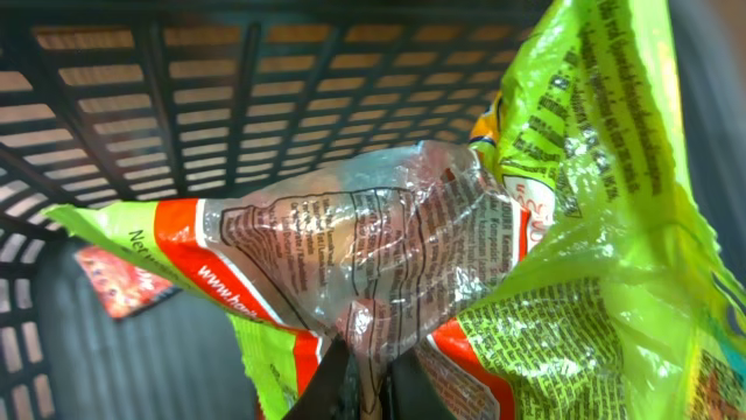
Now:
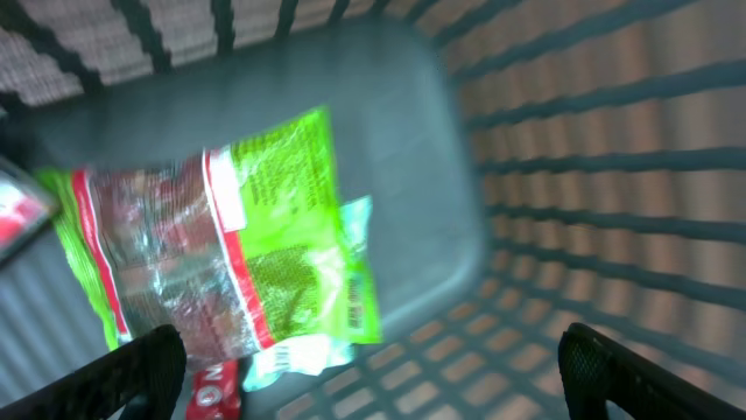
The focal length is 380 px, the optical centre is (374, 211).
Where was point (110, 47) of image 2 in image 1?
[261, 158]
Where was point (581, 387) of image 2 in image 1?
on the gripper
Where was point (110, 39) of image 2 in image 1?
[265, 153]
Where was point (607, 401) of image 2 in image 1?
on the gripper
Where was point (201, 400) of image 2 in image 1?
out of view
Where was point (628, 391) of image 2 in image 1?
on the gripper
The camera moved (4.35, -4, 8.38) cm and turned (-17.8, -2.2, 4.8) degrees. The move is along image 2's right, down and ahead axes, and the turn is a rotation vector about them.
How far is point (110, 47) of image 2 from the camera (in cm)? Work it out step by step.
Match in image 1: (261, 158)
Lens distortion: small
Corrected for the turn = (261, 158) rotated by (17.8, 2.2, -4.8) degrees = (257, 40)
Shift in x = 257 - 110 = 147 px
Pixels from centre = 257 - 374 = -117 px
Depth = (focal length × move right - pixels from centre × move ahead) / shift = (380 × 4.35 - (-117) × 8.38) / 147 = (1653 - (-980.46)) / 147 = 2633.46 / 147 = 17.9 cm
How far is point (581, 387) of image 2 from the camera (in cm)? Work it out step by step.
Match in image 1: it moves with the camera, so can't triangulate
Depth ≈ 8.6 cm
